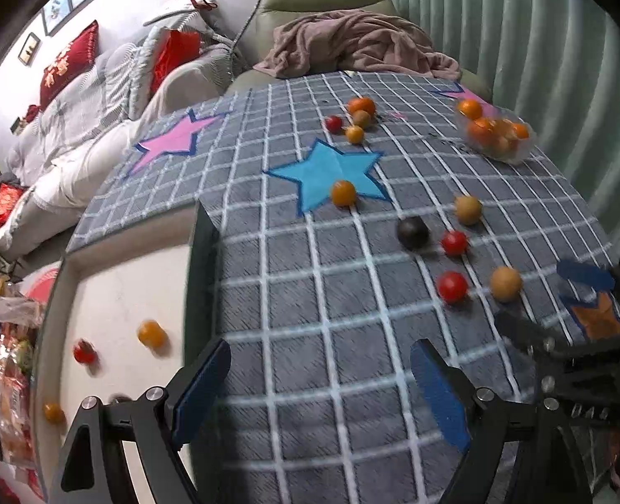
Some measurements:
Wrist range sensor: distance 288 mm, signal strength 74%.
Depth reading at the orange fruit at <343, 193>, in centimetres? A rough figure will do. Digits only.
21
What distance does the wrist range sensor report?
288 mm
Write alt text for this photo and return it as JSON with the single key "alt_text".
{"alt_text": "Black and blue gripper fingers above a grey checked tablecloth with red, orange and dark round items, coloured stars and a shallow tray."}
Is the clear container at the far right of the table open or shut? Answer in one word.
Open
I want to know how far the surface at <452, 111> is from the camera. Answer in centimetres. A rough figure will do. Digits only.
35
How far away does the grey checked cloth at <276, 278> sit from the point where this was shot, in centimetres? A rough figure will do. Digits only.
19
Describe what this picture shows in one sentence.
Robot gripper fingers reach over a table covered with a grey checked cloth, which holds small round fruit-like items, star shapes and a shallow tray, with cushioned seating in the background.
